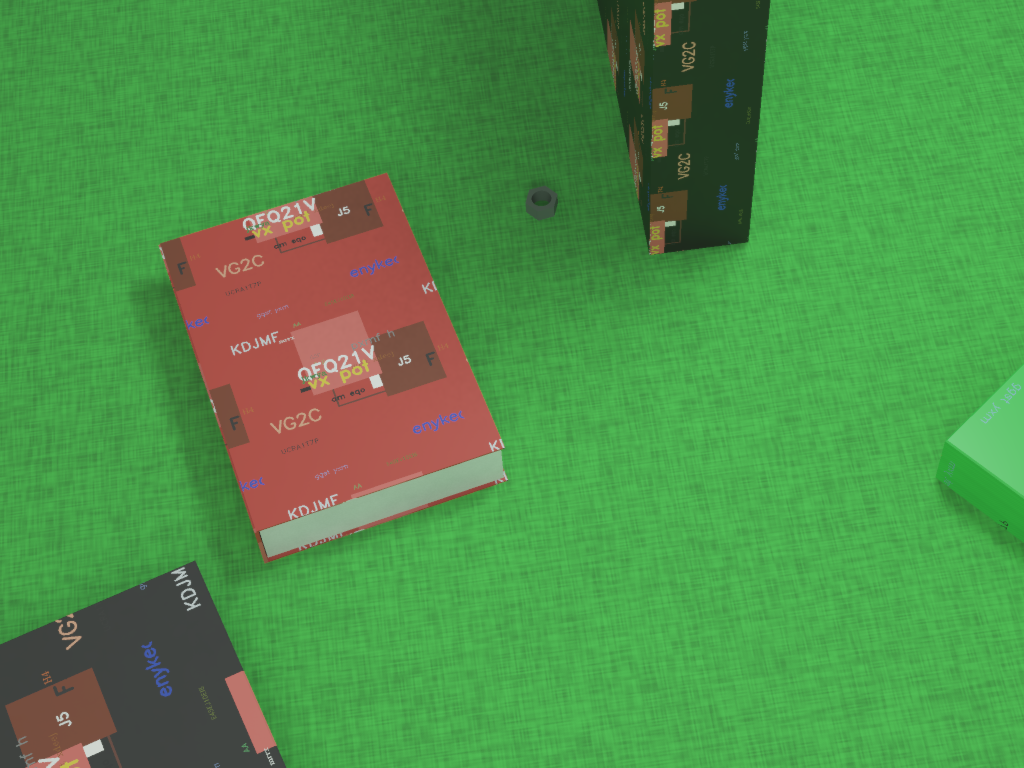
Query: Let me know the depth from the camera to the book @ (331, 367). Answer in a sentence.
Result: I'd estimate 98.2 centimeters.
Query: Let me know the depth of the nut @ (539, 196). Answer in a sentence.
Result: I'd estimate 107.3 centimeters.
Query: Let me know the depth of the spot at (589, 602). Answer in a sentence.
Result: I'd estimate 93.9 centimeters.
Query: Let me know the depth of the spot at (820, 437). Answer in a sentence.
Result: I'd estimate 98.4 centimeters.
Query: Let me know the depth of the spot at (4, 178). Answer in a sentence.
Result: I'd estimate 110.3 centimeters.
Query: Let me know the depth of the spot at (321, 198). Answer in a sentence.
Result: I'd estimate 104.3 centimeters.
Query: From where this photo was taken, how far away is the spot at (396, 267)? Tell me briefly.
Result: Depth: 101.5 centimeters.
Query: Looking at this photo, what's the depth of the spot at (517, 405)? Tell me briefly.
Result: 100.3 centimeters, roughly.
